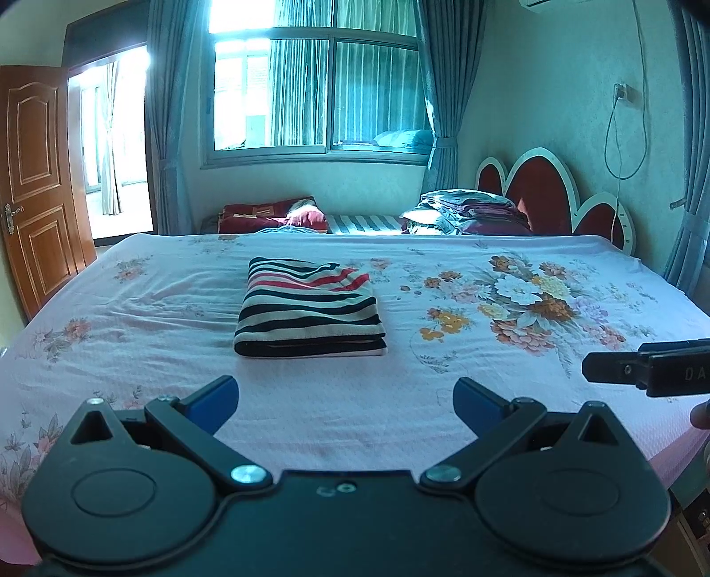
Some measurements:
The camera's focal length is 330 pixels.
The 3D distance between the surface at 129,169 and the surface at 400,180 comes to 2.78m.
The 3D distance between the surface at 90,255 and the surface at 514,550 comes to 2.90m.
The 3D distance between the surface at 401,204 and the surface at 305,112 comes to 0.96m.
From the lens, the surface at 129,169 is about 2.74m away.
